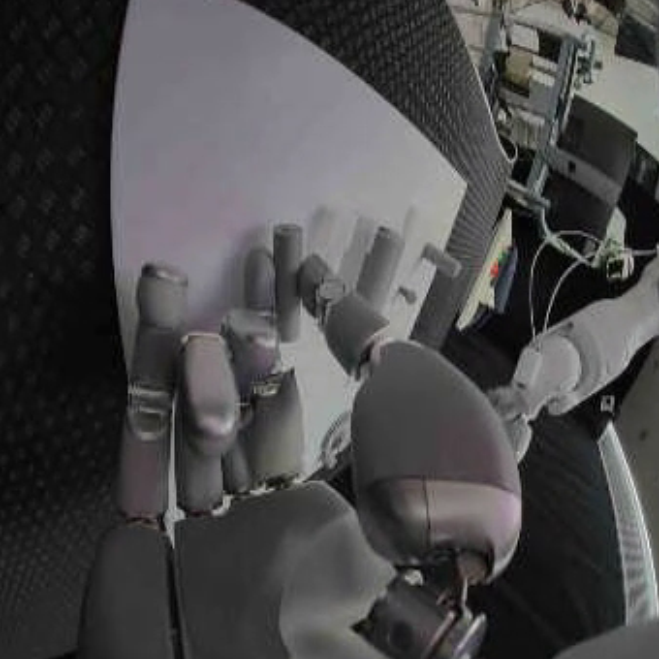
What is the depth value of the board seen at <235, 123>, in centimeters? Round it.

Approximately 9 centimeters.

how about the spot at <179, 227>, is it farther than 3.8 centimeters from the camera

Yes.

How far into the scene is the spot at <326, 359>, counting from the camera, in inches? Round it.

Approximately 9 inches.

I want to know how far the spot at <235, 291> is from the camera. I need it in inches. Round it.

Approximately 5 inches.

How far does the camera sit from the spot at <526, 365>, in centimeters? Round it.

Approximately 35 centimeters.

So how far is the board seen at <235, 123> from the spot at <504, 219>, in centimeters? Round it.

Approximately 141 centimeters.

